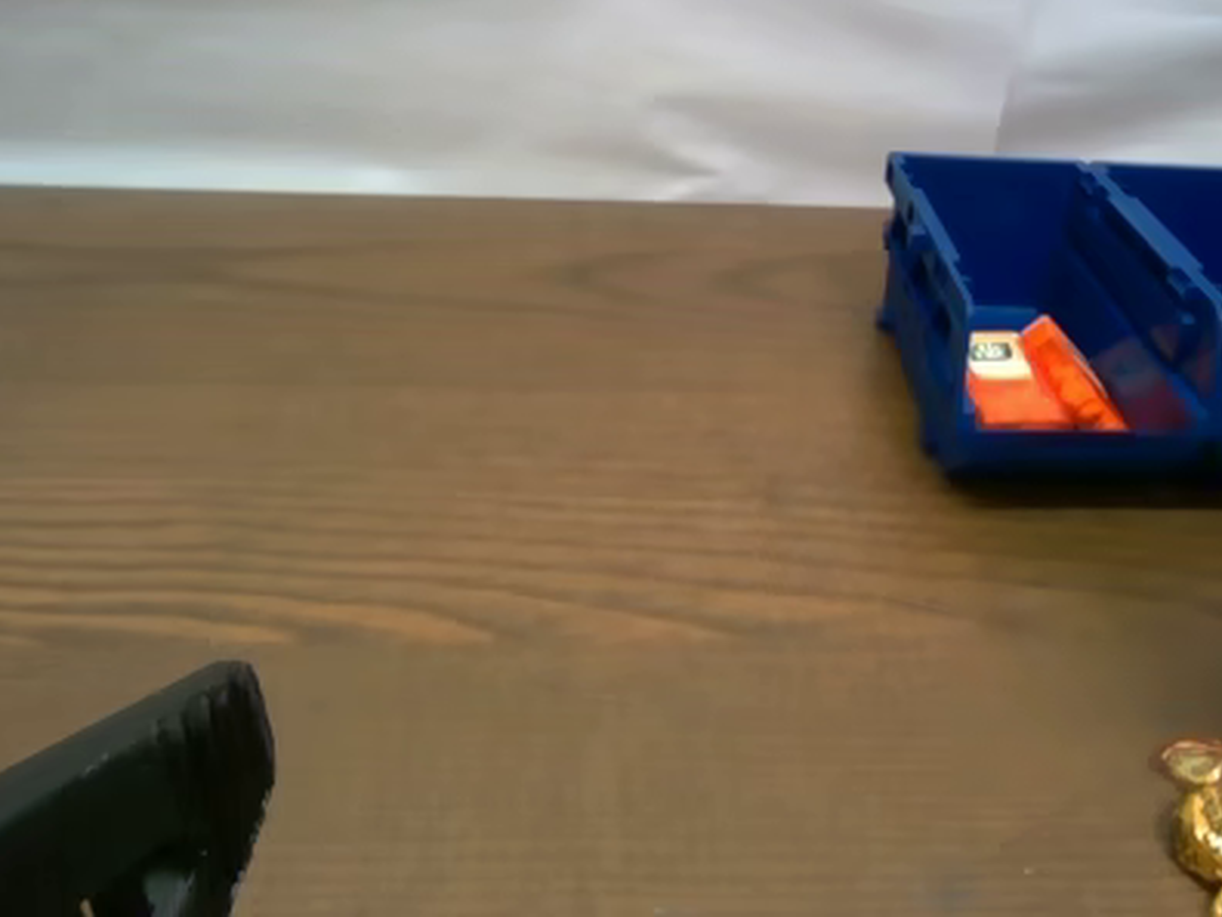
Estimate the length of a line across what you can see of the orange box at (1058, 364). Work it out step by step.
Actual span ≈ 5.8 cm
Opposite edges: (1028, 326), (1113, 432)
Span in the image = √((1113 - 1028)² + (432 - 326)²) = 136 px
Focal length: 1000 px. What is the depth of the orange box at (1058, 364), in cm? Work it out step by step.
Depth = focal length · actual span / span in the image = 1000 · 5.8 / 136 = 42.6 cm
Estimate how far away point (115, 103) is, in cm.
58.3
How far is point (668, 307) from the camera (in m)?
0.515
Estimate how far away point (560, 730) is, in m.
0.295
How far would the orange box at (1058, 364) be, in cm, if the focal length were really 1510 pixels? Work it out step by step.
Depth = focal length · actual span / span in the image = 1510 · 5.8 / 136 = 64.4 cm
